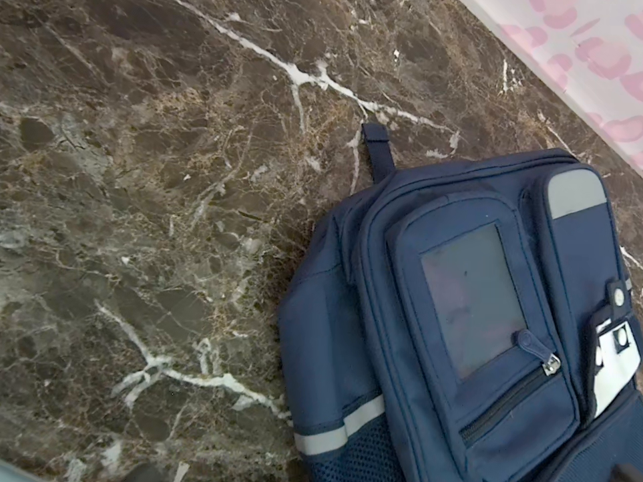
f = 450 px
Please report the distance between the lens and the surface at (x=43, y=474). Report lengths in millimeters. 254
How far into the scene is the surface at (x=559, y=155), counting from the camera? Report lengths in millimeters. 381
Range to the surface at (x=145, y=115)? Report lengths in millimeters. 303
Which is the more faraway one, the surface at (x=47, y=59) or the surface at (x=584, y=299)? surface at (x=584, y=299)
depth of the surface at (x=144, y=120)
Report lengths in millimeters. 301
